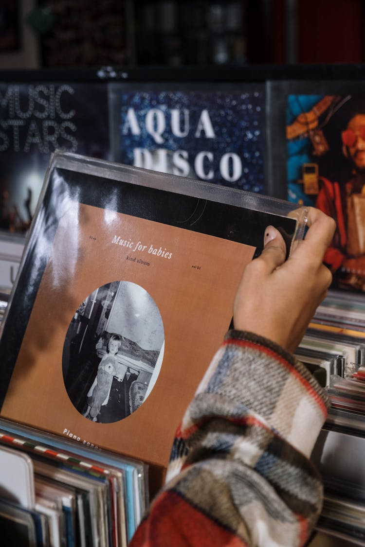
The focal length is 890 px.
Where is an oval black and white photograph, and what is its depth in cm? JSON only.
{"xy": [113, 351], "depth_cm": 106.2}
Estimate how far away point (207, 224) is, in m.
1.046
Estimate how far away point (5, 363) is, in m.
1.127
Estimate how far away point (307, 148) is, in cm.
155.5
